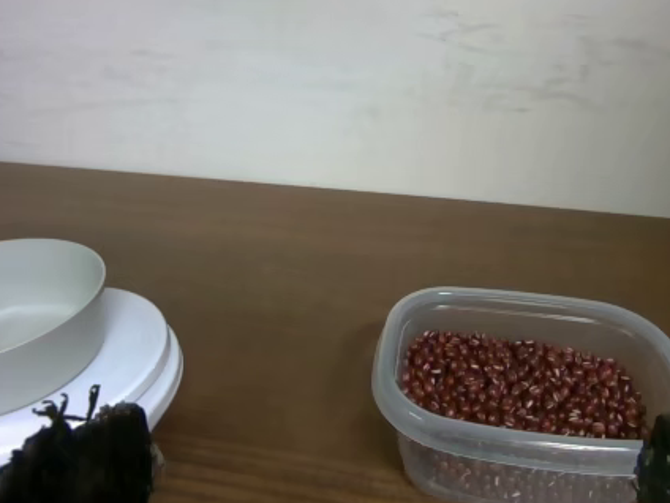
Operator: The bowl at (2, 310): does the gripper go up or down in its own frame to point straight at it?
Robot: Down.
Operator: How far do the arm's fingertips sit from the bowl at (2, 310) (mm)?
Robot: ~336 millimetres.
